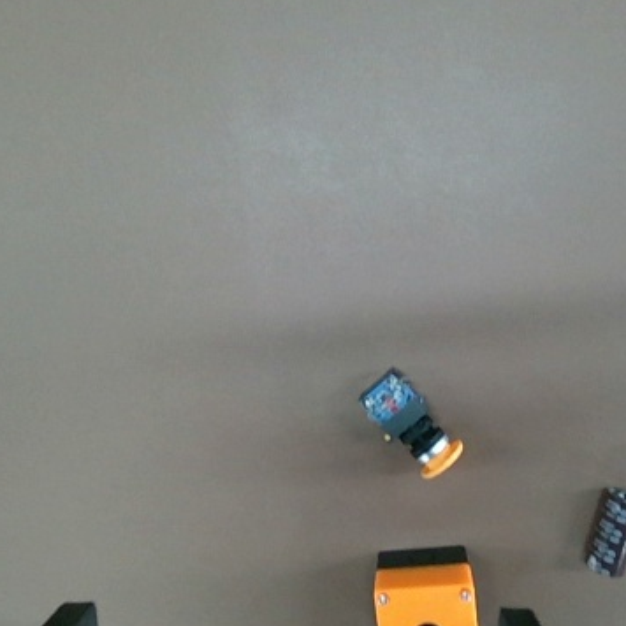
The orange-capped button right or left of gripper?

Right

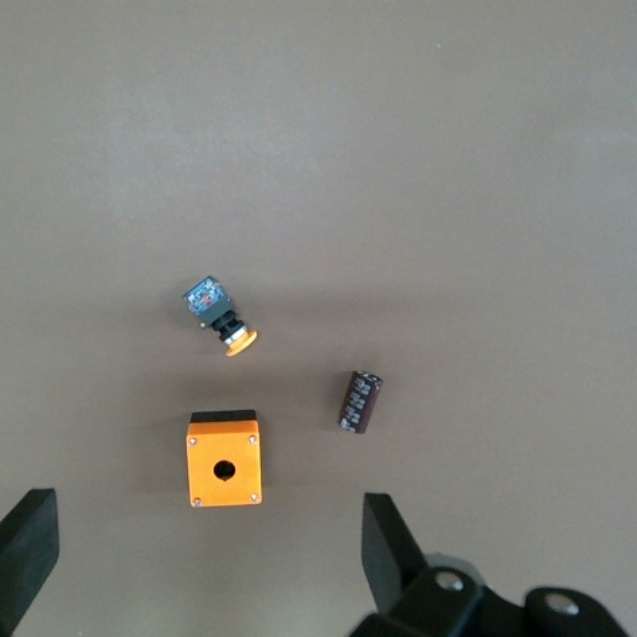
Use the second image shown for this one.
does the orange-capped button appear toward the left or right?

Left

